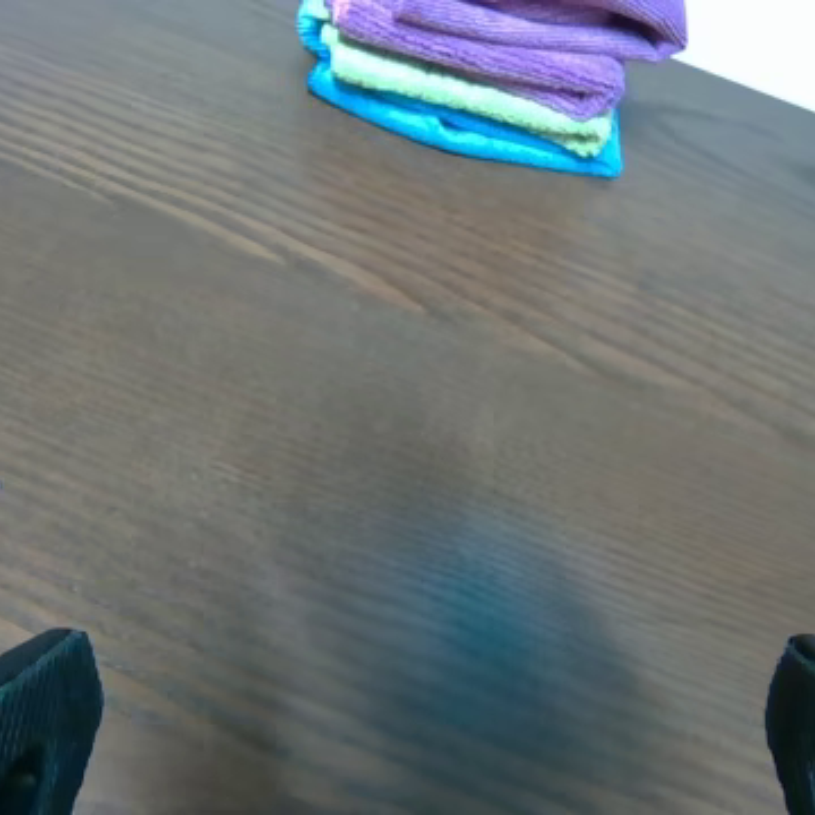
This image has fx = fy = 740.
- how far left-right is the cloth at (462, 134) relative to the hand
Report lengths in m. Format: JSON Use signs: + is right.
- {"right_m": 0.019}
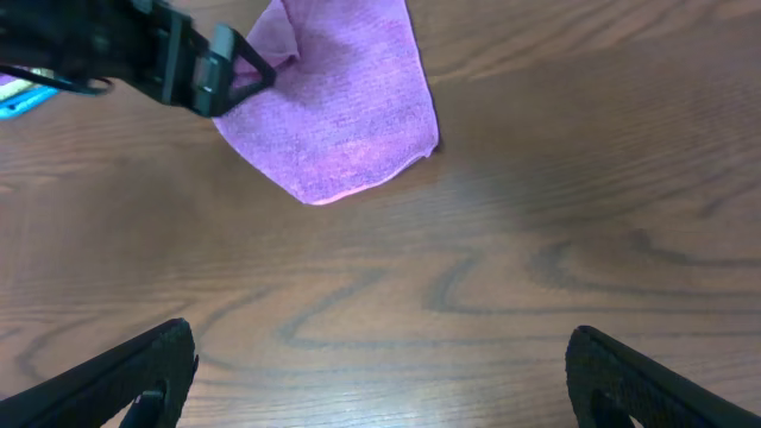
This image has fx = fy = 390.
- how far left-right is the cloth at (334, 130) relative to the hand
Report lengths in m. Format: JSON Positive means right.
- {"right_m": -0.046}
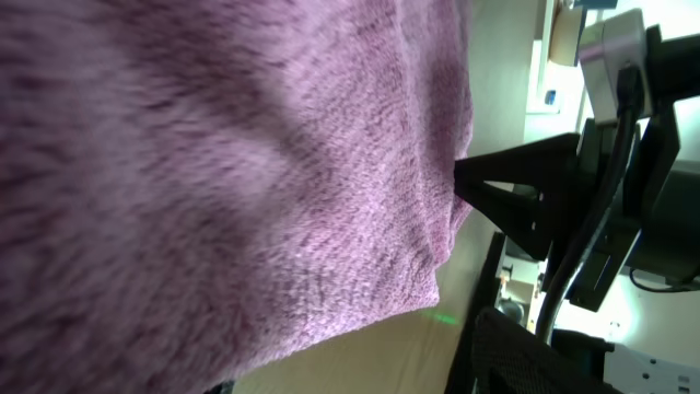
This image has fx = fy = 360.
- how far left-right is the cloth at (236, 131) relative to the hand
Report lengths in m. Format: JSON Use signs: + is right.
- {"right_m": -0.028}
